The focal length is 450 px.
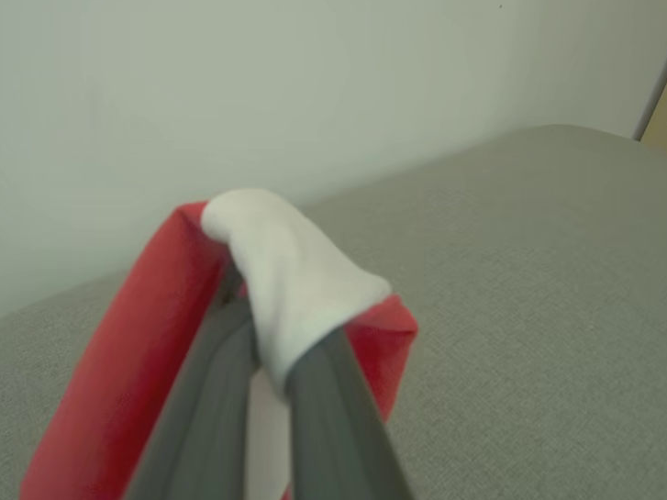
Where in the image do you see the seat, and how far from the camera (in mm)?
[578,308], 429 mm

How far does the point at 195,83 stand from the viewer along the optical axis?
0.405m

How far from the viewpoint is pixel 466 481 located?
0.284 metres

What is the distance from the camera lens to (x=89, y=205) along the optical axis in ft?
1.365

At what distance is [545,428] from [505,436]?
3.0cm

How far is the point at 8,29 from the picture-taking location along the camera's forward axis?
0.289 metres

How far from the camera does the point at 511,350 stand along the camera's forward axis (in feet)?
1.229

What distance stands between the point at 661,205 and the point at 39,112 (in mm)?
689

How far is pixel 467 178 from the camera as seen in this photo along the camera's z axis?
59.2 centimetres

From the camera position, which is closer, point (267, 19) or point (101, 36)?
point (101, 36)

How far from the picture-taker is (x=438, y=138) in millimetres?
665

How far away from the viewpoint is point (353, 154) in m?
0.584

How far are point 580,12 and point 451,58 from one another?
0.265 metres

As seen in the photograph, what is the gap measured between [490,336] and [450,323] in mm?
30

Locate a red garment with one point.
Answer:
(119, 408)

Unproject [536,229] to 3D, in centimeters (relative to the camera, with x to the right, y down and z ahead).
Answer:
(21.2, -2.2, 52.4)

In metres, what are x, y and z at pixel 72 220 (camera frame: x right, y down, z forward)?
(-0.260, -0.028, 0.416)

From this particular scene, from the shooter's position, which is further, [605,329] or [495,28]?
[495,28]
